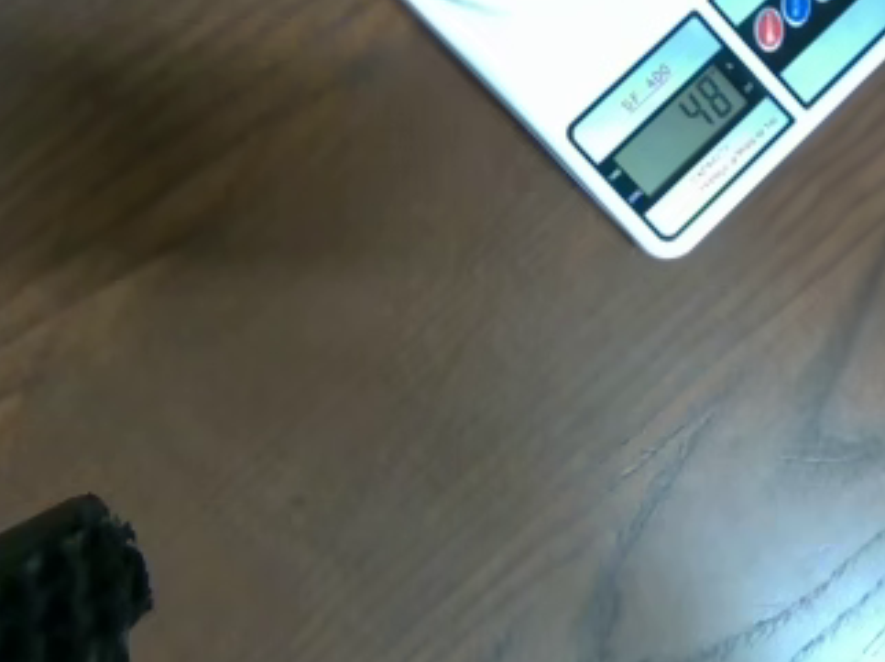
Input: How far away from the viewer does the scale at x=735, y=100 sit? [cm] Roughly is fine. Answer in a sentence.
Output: I'd estimate 33 cm.
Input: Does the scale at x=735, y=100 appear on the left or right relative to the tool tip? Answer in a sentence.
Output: I'd say right.
